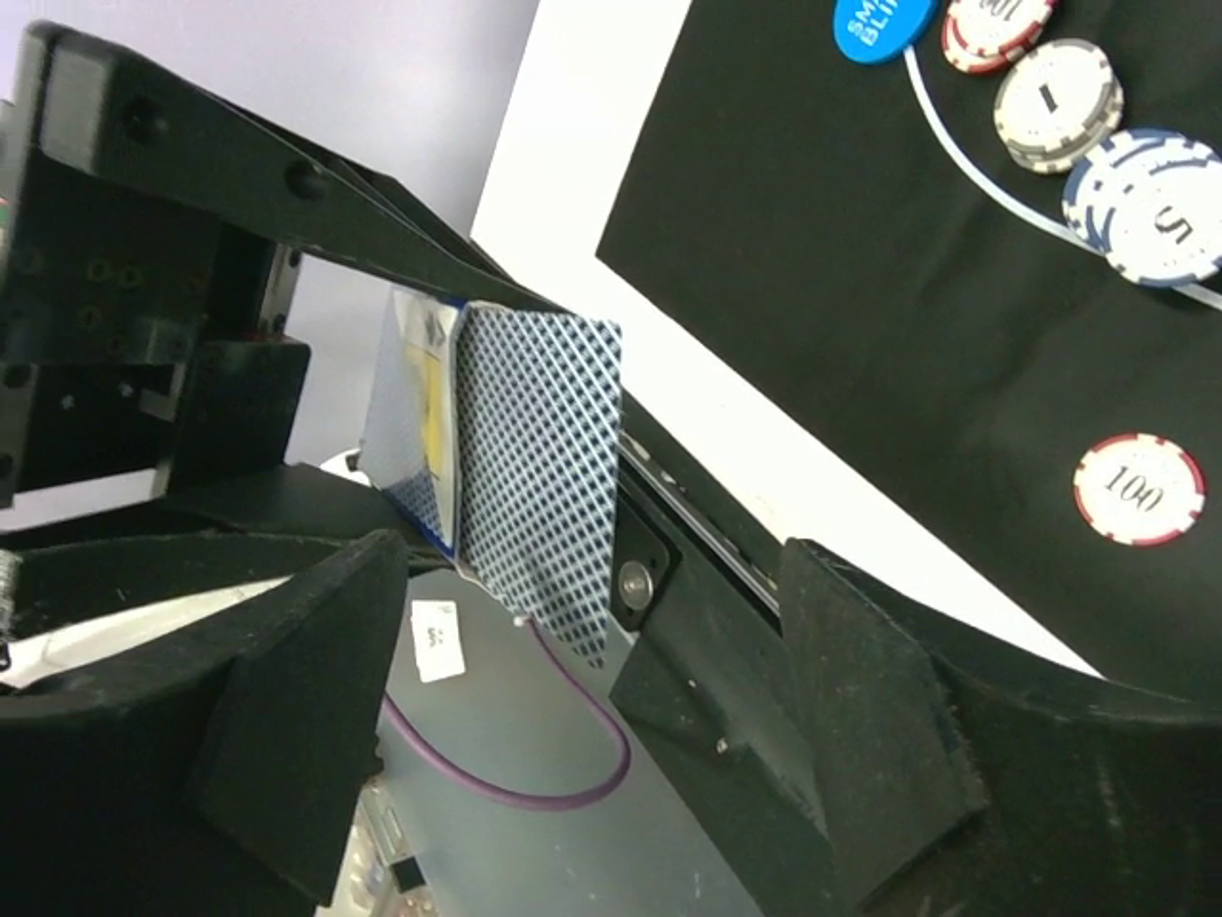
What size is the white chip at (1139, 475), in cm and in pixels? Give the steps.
True span: about 4.0 cm
Endpoints: (1139, 434), (1139, 545)
Span in pixels = 545 - 434 = 111 px
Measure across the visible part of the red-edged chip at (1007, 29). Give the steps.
True span: about 3.5 cm
Endpoints: (951, 29), (1043, 29)
Span in pixels = 1043 - 951 = 92 px
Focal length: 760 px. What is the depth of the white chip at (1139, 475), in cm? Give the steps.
Distance from the camera = focal length * true span / span in pixels = 760 * 4.0 / 111 = 27.4 cm
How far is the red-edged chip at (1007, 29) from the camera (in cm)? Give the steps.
Distance from the camera = focal length * true span / span in pixels = 760 * 3.5 / 92 = 28.9 cm
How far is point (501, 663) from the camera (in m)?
0.610
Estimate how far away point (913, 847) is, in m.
0.085
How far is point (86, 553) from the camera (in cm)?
15.7
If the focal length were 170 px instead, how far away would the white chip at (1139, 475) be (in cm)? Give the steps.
Distance from the camera = focal length * true span / span in pixels = 170 * 4.0 / 111 = 6.1 cm
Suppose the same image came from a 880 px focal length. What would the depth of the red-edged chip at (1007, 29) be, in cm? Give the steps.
Distance from the camera = focal length * true span / span in pixels = 880 * 3.5 / 92 = 33.5 cm
